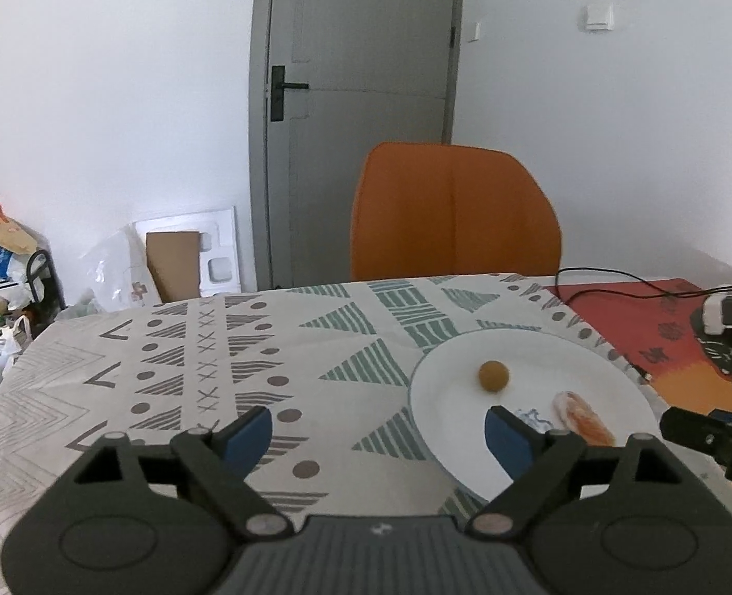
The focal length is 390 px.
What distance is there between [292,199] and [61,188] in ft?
3.545

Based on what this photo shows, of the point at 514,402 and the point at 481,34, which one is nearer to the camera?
the point at 514,402

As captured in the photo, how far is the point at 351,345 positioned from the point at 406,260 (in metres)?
0.374

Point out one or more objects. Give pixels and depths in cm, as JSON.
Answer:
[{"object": "small fruit", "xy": [492, 373], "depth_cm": 31.3}, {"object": "peeled orange", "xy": [581, 422], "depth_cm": 26.1}, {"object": "plate", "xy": [446, 430], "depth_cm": 26.5}, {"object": "orange chair", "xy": [454, 216], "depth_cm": 78.7}]

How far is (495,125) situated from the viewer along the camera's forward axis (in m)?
1.328

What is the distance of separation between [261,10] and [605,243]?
148.9 cm

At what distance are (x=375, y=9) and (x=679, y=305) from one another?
5.078ft

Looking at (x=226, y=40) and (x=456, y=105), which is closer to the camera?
(x=226, y=40)

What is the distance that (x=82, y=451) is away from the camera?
229 mm

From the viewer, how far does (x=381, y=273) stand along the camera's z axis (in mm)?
686

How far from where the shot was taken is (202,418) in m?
0.276

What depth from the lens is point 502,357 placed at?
0.334 meters

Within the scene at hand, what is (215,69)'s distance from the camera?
126.6 cm

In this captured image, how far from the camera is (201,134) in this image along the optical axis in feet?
4.509

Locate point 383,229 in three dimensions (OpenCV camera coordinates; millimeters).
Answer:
(31, -122, 685)

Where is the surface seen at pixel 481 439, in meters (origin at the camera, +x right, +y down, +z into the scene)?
(0.087, 0.107, 0.269)

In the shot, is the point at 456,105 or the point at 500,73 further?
the point at 456,105

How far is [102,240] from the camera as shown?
131.6 centimetres
